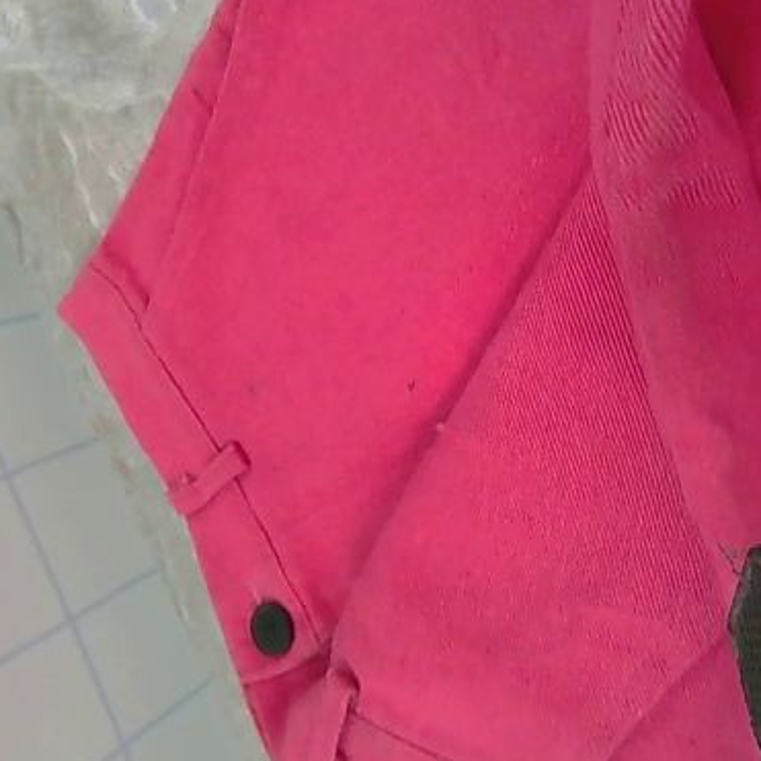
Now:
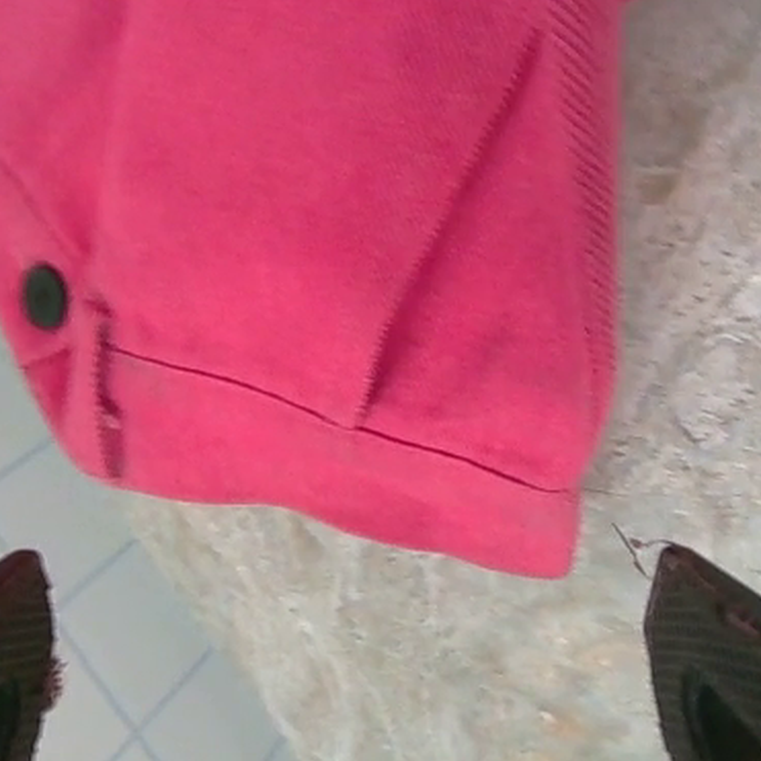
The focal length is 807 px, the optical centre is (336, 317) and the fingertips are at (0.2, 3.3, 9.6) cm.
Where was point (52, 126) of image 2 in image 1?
[311, 511]
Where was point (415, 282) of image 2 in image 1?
[622, 743]
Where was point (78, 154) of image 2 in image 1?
[328, 536]
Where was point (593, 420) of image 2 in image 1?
out of view
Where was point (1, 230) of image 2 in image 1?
[242, 567]
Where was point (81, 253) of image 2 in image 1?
[311, 605]
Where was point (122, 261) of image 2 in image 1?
[380, 655]
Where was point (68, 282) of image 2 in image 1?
[297, 623]
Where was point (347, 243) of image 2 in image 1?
[576, 704]
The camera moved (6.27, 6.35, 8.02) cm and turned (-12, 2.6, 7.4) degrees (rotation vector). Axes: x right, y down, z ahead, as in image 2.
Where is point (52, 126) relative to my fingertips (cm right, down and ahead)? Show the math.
In image 1: (311, 511)
Lens distortion: small
Without the rotation = (311, 511) rotated by (12, -2.6, -7.4) degrees = (289, 343)
Shift in x = 289 − 52 = 237 px
Pixels from centre = 289 − 336 = -47 px
Depth = (focal length × move right − pixels from centre × move ahead) / shift = (807 × 6.27 − (-47) × 8.02) / 237 = (5059.89 − (-376.94)) / 237 = 5436.83 / 237 = 22.9 cm
Right of the camera = (x − centre x) × depth / focal length = (52 − 336) × 22.9 / 807 = -8.1 cm
Down from the camera = (y − centre y) × depth / focal length = (126 − 317) × 22.9 / 807 = -5.4 cm
Offset = (right, down, depth) − fingertips = (-8.1, -5.4, 22.9) − (0.2, 3.3, 9.6) = (-8.3, -8.7, 13.3) cm
If I closed now, would that point be between the fingertips? no
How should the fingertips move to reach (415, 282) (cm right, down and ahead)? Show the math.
In image 1: (622, 743)
Lens distortion: small
Without the rotation = (622, 743) rotated by (12, -2.6, -7.4) degrees = (599, 508)
Shift in y = 508 − 282 = 226 px
Pixels from centre = 508 − 317 = 191 px
Depth = (focal length × move down − pixels from centre × move ahead) / shift = (807 × 6.35 − 191 × 8.02) / 226 = (5124.45 − 1531.82) / 226 = 3592.63 / 226 = 15.9 cm
Right of the camera = (x − centre x) × depth / focal length = (415 − 336) × 15.9 / 807 = 1.6 cm
Down from the camera = (y − centre y) × depth / focal length = (282 − 317) × 15.9 / 807 = -0.7 cm
Offset = (right, down, depth) − fingertips = (1.6, -0.7, 15.9) − (0.2, 3.3, 9.6) = (1.4, -4.0, 6.3) cm
If I closed now, would that point be between the fingertips? no
